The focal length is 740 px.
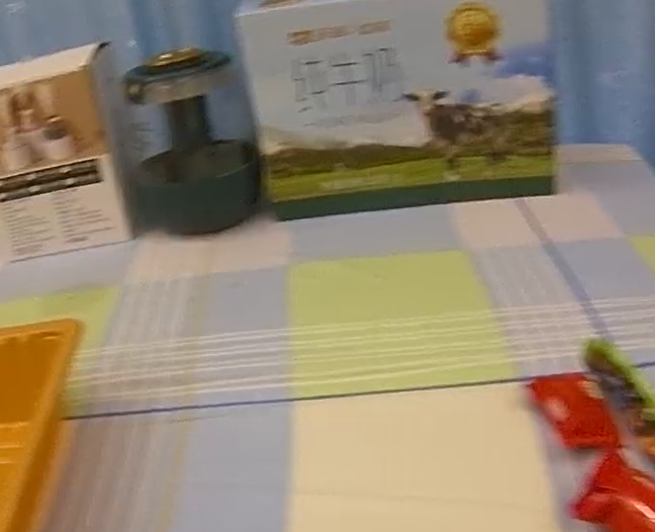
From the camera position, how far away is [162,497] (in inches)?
15.89

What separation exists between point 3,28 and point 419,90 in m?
0.68

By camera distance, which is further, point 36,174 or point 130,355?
point 36,174

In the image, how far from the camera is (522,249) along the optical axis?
0.61 m

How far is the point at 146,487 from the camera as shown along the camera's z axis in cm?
41.1

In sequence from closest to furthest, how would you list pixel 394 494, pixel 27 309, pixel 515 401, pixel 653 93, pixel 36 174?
pixel 394 494, pixel 515 401, pixel 27 309, pixel 36 174, pixel 653 93

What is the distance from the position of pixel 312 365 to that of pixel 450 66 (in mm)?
308

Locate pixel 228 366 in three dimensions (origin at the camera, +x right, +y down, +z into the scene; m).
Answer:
(-0.069, 0.069, 0.507)

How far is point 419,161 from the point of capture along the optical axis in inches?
26.65

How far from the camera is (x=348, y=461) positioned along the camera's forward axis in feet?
1.37

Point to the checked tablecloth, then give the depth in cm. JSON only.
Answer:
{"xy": [389, 484], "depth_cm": 39.8}

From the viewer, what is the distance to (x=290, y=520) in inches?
15.01

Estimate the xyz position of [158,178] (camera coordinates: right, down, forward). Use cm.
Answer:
(-15.4, -8.4, 68.0)

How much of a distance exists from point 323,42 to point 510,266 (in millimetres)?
244

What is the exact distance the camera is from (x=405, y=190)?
68.8 cm

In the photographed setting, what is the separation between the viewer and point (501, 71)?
0.64 meters

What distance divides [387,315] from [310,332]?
58 millimetres

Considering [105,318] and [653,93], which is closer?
[105,318]
